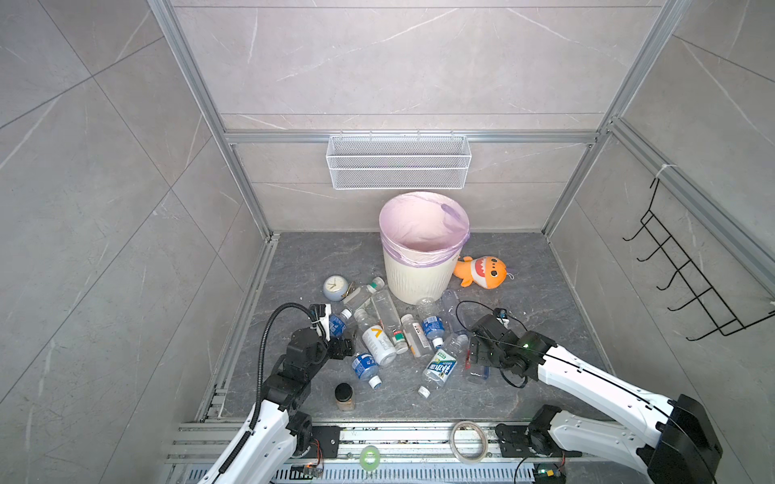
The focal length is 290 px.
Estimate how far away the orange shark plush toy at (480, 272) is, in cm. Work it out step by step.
Edge pixels: (479, 287), (481, 256)
Physical size ≈ 10.6 cm
Size in the image = √((481 - 479)² + (287 - 256)²) = 31 px
Depth = focal length × physical size / size in the image = 290 × 10.6 / 31 = 99.2 cm
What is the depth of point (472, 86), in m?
0.828
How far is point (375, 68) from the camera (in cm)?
78.9
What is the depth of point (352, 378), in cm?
86.0
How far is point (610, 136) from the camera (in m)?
0.916
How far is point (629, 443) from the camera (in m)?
0.494
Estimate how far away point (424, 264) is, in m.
0.804
